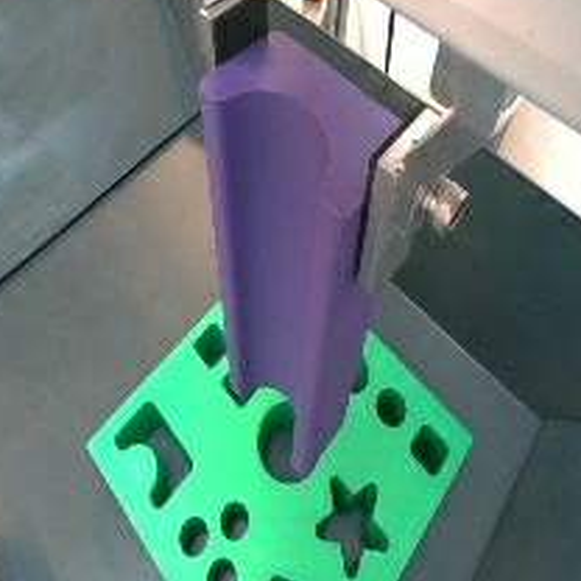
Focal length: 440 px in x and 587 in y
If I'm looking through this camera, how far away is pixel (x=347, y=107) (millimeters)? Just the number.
128

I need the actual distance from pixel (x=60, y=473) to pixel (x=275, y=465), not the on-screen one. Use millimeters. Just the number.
195

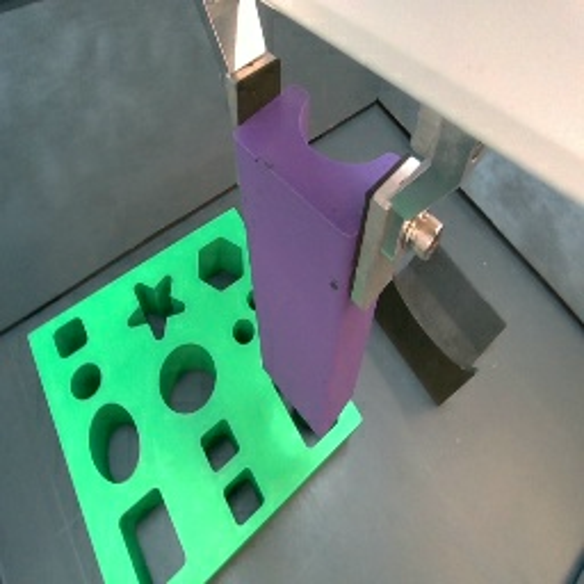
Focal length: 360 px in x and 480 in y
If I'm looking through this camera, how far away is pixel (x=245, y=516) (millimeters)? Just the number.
335

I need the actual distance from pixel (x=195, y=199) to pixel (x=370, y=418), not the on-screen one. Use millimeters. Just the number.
296

